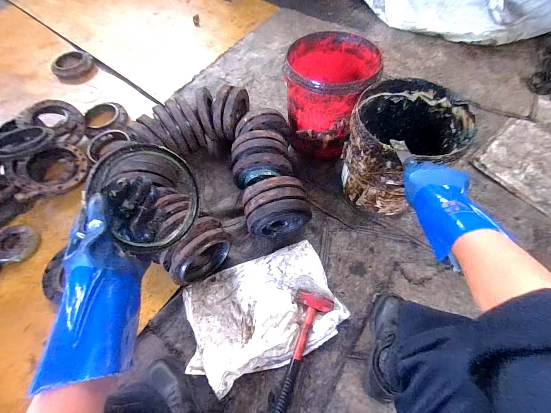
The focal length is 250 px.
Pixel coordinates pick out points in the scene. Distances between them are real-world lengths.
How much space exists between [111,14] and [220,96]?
118.5 cm

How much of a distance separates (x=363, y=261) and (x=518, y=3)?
169.0 centimetres

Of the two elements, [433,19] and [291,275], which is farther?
[433,19]

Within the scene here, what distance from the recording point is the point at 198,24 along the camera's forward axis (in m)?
1.469

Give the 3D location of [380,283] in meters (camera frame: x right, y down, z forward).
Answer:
(0.323, 0.236, 0.783)

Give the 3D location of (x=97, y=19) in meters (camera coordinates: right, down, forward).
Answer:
(-1.013, -1.069, 1.453)

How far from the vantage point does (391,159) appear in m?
0.625

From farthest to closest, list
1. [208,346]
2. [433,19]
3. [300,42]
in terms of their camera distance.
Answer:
[433,19], [300,42], [208,346]

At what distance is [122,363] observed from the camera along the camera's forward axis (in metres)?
0.276

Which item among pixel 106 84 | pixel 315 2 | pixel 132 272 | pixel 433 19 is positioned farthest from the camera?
pixel 315 2

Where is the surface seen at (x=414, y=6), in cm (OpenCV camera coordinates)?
(75.5, -108.5, 138.4)

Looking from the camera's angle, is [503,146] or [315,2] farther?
[315,2]

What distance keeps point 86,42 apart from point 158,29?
36.8 centimetres

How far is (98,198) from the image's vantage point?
0.300 meters

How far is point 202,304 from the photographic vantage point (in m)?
0.735

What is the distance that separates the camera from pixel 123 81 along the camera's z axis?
4.005 feet

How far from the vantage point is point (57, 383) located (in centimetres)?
24.5

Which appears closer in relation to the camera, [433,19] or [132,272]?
[132,272]

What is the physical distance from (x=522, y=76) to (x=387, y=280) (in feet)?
4.124

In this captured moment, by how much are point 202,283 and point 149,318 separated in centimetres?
17.8

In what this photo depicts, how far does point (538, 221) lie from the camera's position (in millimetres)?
858

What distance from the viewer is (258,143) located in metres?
0.811

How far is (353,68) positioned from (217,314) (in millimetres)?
937
